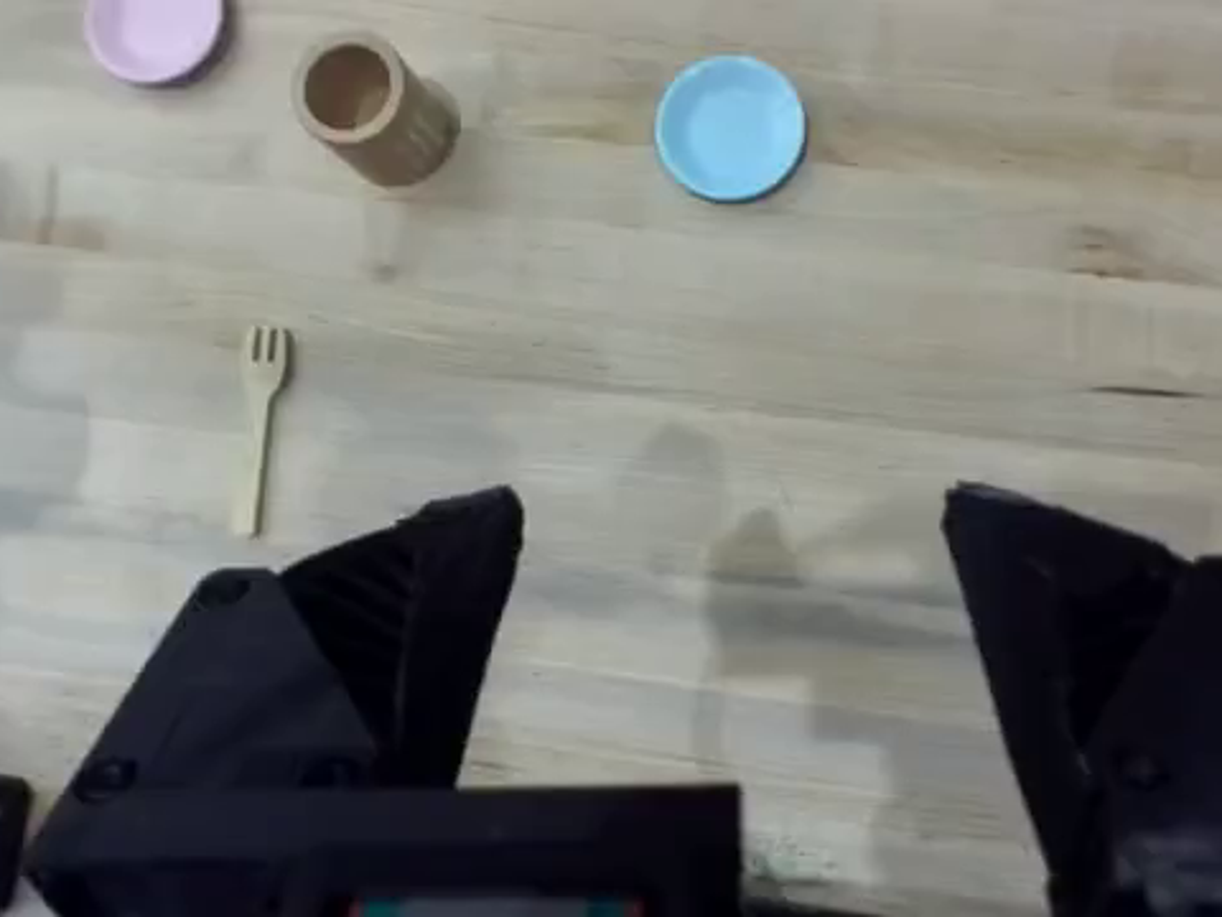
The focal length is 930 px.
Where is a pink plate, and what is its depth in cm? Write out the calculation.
Position in the image: (151, 36)
Edges: (87, 42), (217, 42)
Span in the image = 217 - 87 = 130 px
Real span ≈ 7.4 cm
Depth = focal length × real span / span in the image = 930 × 7.4 / 130 = 52.9 cm
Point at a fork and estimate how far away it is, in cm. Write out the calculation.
Position in the image: (266, 347)
Edges: (256, 534), (266, 327)
Span in the image = √((266 - 256)² + (534 - 327)²) = 207 px
Real span ≈ 11.2 cm
Depth = focal length × real span / span in the image = 930 × 11.2 / 207 = 50.3 cm
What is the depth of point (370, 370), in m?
0.50
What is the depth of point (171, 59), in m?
0.52
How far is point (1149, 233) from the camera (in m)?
0.48
